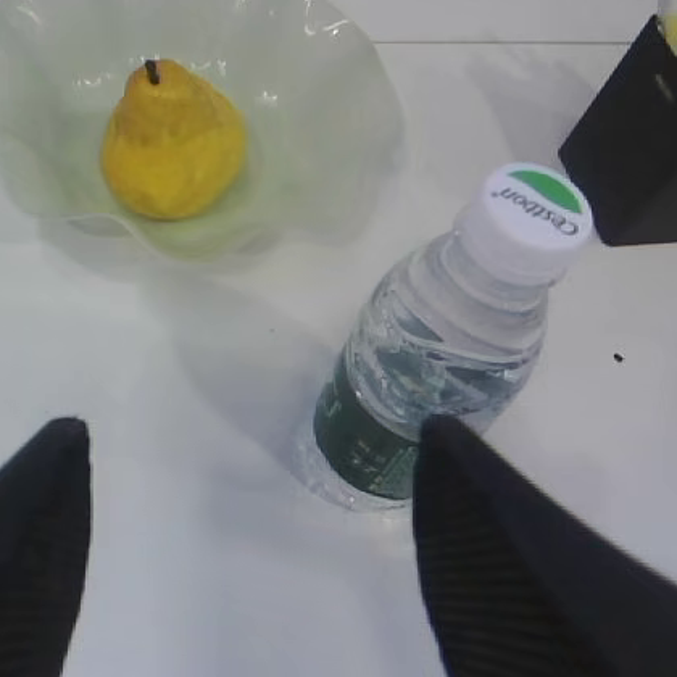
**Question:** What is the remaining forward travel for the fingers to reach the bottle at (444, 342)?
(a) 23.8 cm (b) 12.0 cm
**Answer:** (b)

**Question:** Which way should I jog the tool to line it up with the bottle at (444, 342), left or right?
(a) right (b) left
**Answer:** (a)

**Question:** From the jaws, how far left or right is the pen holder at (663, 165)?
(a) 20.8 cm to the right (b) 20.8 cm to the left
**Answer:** (a)

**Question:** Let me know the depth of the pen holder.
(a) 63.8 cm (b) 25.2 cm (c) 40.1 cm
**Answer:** (c)

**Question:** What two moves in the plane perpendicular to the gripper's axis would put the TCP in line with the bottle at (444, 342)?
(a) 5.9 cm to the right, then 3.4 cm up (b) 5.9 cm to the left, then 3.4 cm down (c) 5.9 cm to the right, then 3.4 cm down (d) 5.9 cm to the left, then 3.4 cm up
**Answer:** (c)

